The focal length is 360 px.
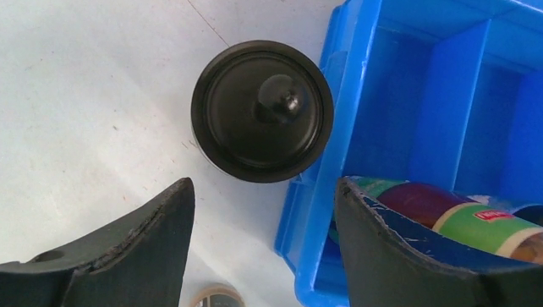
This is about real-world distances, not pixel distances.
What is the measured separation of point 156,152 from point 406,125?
187 millimetres

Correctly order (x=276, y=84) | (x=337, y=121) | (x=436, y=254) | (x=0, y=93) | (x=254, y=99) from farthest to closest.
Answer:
(x=0, y=93) → (x=337, y=121) → (x=254, y=99) → (x=276, y=84) → (x=436, y=254)

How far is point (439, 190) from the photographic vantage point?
0.173 meters

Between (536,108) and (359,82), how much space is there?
0.178 metres

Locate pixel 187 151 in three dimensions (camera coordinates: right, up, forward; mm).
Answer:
(-59, 1, 254)

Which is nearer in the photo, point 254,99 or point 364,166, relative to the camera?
point 254,99

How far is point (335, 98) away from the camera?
0.636ft

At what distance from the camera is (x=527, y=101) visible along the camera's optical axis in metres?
0.285

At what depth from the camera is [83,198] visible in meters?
0.242

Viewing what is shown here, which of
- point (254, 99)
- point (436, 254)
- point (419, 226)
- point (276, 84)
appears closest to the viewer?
point (436, 254)

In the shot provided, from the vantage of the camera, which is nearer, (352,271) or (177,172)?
(352,271)

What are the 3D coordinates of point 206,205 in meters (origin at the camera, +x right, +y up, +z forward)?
(-0.046, -0.036, 0.257)

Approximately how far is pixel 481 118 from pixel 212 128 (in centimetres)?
23.9

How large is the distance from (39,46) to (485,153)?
33.8 centimetres

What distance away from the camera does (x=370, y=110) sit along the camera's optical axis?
274mm

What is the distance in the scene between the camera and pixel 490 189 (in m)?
0.292

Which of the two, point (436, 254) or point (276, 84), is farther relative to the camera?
point (276, 84)

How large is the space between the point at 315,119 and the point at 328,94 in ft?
0.043

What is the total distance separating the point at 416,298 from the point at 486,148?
26.9cm

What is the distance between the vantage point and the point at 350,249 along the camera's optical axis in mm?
119

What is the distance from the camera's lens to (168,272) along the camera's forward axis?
0.110 metres

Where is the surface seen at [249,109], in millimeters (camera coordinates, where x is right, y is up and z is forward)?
(-9, 18, 150)

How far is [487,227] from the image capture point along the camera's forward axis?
0.414 feet
